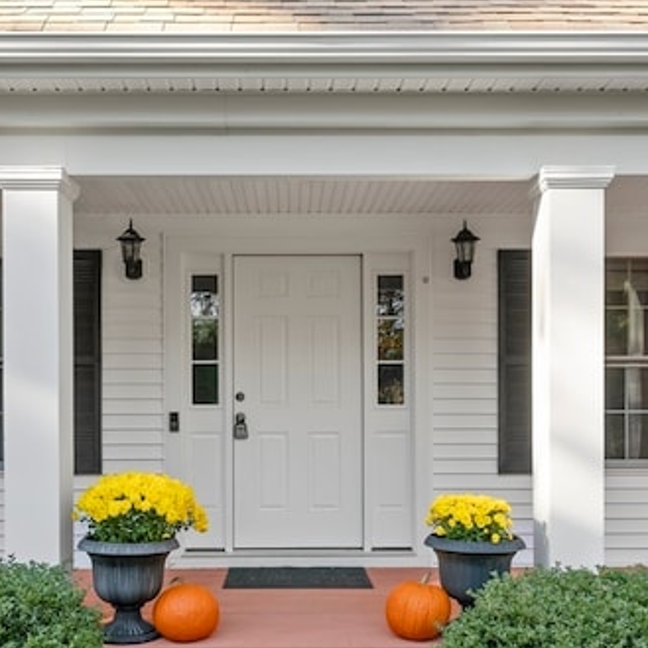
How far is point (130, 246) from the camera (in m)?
5.148
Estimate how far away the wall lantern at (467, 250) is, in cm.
515.6
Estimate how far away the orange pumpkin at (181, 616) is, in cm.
364.3
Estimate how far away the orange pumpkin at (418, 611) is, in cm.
365.6
